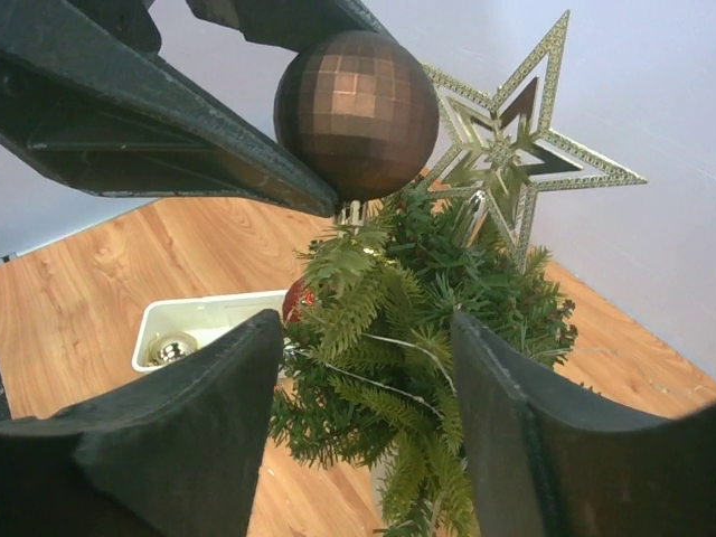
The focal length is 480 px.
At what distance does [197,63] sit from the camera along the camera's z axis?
2.680 ft

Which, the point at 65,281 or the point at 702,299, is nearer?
the point at 702,299

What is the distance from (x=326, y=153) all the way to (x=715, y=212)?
1.727 ft

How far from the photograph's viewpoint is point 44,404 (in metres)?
0.595

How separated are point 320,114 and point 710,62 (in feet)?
1.570

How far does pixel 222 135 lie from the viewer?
0.376ft

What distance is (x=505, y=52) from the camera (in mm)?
615

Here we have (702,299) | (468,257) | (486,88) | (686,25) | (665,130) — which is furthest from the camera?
(486,88)

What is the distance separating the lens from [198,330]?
63.9 centimetres

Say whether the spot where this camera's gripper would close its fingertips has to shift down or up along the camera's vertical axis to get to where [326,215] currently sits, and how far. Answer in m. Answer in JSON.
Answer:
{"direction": "up", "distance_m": 0.032}

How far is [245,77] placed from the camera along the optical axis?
88.1cm

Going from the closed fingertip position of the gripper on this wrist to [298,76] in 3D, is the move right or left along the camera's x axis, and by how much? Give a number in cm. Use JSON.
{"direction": "left", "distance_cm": 1.9}

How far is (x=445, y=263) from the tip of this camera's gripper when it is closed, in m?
0.056

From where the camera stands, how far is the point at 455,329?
142 millimetres

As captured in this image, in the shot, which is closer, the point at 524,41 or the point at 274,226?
the point at 524,41

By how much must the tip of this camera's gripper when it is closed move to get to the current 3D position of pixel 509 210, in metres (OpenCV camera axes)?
(0.057, -0.040, 0.036)

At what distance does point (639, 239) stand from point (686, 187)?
9.4 cm

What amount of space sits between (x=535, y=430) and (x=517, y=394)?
0.017m

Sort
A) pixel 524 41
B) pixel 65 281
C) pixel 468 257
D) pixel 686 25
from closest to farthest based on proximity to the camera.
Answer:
pixel 468 257, pixel 686 25, pixel 524 41, pixel 65 281

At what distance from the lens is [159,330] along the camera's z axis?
609 mm

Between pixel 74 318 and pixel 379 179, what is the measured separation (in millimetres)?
686

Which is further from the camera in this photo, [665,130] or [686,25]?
[665,130]

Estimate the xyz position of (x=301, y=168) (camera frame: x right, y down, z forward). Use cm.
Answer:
(-1.5, -2.6, 12.7)

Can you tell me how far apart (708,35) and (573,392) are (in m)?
0.499

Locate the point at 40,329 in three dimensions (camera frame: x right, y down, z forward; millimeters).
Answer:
(-427, 82, 669)

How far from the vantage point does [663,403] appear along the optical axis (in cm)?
55.4

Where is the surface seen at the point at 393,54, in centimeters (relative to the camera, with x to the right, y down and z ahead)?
(1.0, -5.7, 12.7)
